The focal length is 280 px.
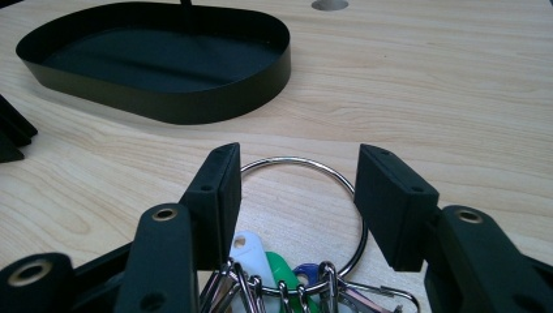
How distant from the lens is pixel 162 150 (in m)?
0.203

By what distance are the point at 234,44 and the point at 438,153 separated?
0.230 metres

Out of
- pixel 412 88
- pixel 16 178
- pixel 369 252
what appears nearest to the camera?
pixel 369 252

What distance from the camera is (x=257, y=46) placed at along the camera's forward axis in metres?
0.302

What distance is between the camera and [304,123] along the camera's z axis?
0.212 meters

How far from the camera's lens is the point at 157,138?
21.2 centimetres

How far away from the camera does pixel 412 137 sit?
0.193 m

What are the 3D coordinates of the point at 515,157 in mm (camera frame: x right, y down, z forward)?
(149, 1, 174)

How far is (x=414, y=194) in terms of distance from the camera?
0.071 metres

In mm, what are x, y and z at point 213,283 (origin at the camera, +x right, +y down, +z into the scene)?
(-27, 55, 121)

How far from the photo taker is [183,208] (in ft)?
0.231

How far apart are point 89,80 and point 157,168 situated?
0.351 feet

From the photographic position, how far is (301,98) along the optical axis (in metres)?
0.235

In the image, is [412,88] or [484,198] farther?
[412,88]

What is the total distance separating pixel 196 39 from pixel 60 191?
218 millimetres

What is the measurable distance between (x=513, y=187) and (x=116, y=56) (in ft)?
1.229

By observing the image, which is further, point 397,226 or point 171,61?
point 171,61
